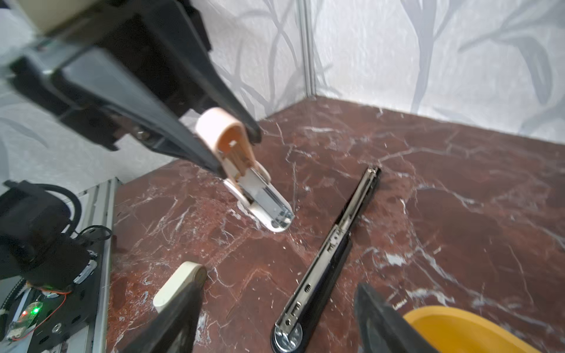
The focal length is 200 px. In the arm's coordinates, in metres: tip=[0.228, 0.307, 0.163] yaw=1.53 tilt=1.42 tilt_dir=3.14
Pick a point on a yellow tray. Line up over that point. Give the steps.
Yellow tray: at (454, 330)
Spot straight below the gripper: below the picture
Gap right in the picture ≈ 0.119 m
Gap up in the picture ≈ 0.012 m
Picture right, in the arm's axes = (cos(yaw), sin(yaw)) = (cos(1.53), sin(1.53)) = (0.041, 0.999)
Picture up, in the arm's axes = (-sin(yaw), cos(yaw)) = (-0.999, 0.041)
Move = gap right × picture right + gap up × picture up = 0.119 × (0.041, 0.999) + 0.012 × (-0.999, 0.041) = (-0.007, 0.119) m
Target = tip + move = (0.228, 0.307) + (-0.007, 0.119) = (0.221, 0.426) m
Length of the move = √((-0.007)² + 0.119²) = 0.119 m
Lined up before moving (within 0.02 m)? 0.119 ≥ 0.02, so no
